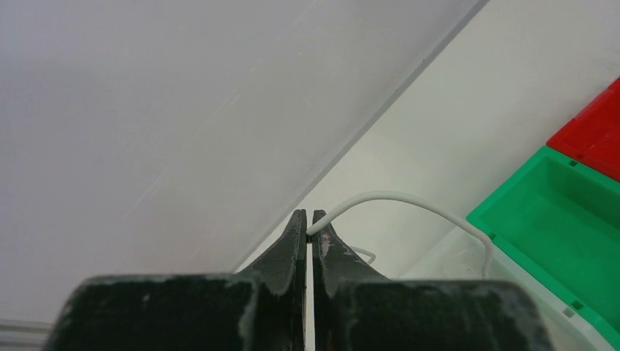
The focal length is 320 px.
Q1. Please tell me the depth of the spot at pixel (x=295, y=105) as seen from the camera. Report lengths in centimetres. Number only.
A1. 53.4

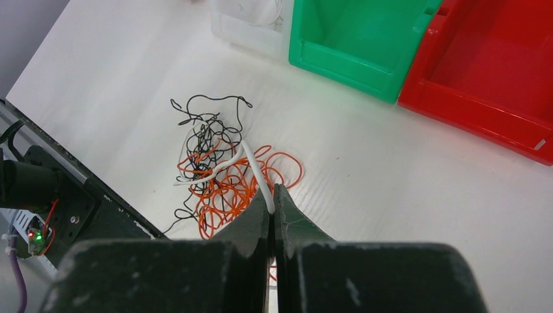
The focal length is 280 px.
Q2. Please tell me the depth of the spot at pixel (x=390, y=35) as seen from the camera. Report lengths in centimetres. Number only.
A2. 30.2

